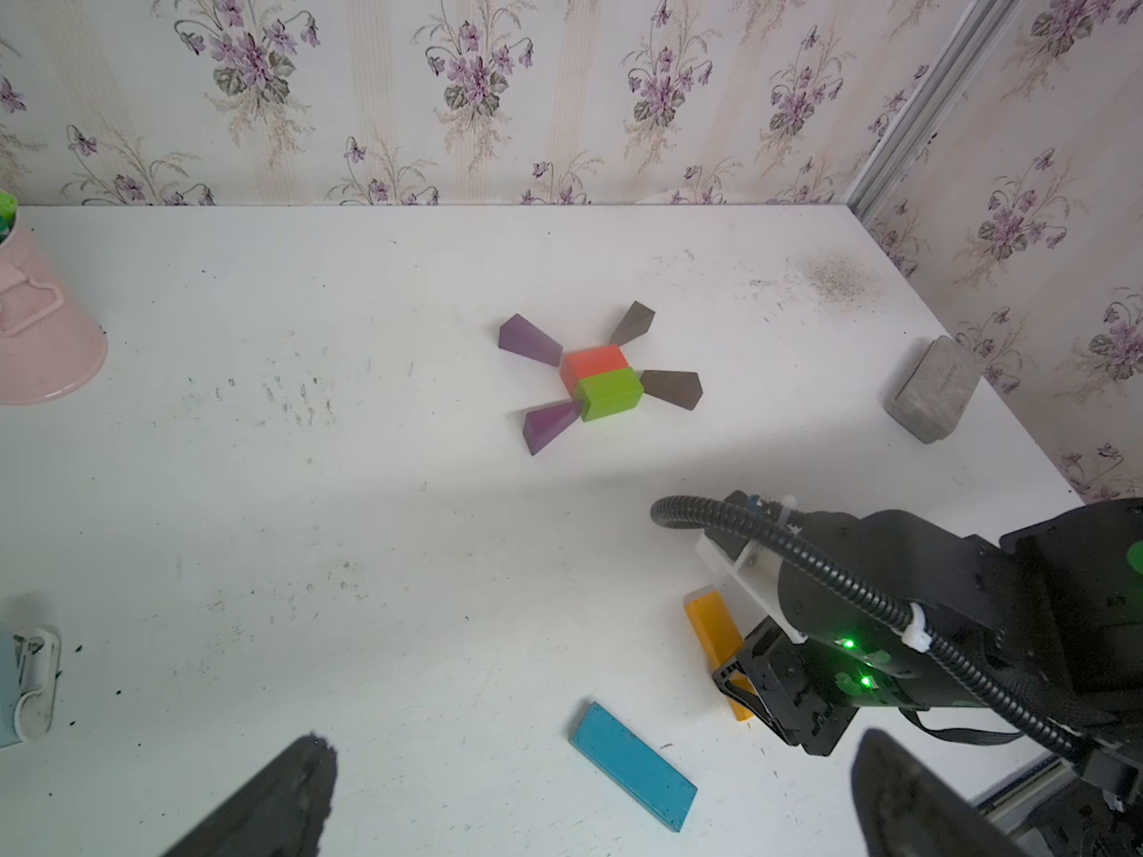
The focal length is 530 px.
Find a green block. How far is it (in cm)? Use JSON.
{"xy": [610, 392], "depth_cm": 50.2}
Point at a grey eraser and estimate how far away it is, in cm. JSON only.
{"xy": [927, 405], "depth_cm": 60.4}
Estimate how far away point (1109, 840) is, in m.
0.42
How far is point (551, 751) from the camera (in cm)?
36.7
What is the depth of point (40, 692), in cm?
30.5
